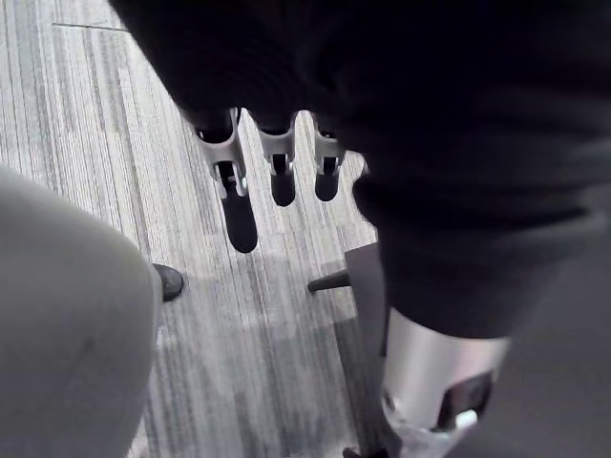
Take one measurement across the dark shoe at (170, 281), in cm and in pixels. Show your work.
Actual size ≈ 5.7 cm
Edge pixels: (166, 267), (175, 297)
Size in pixels = √((175 - 166)² + (297 - 267)²) = 31 px
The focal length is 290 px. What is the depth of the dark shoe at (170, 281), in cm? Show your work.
Distance = focal length × actual size / size in pixels = 290 × 5.7 / 31 = 53.3 cm
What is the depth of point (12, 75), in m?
0.484
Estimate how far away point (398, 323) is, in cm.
8.1
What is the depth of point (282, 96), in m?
0.077
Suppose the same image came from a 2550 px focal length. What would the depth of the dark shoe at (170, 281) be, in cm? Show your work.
Distance = focal length × actual size / size in pixels = 2550 × 5.7 / 31 = 468.9 cm
